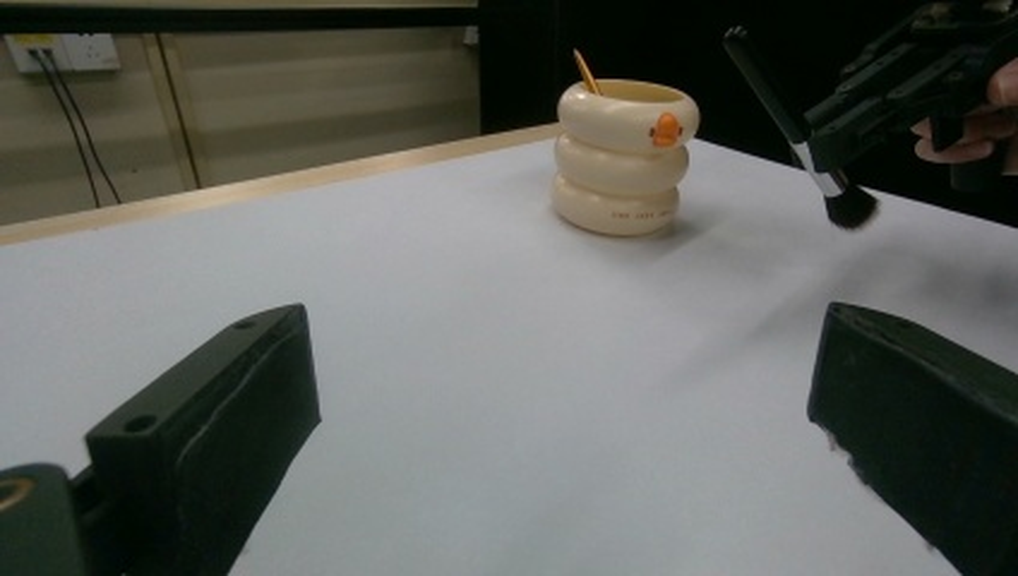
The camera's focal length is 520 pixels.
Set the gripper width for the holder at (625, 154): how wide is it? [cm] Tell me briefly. In reality, the holder at (625, 154) is 9.5 centimetres wide.
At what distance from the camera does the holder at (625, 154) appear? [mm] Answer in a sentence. The holder at (625, 154) appears at a camera distance of 359 millimetres.
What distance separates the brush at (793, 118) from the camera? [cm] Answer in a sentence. Seen from the camera, the brush at (793, 118) lies at a depth of 25.9 centimetres.
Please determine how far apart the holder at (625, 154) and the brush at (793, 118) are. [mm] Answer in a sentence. The actual distance between the holder at (625, 154) and the brush at (793, 118) is close to 118 millimetres.
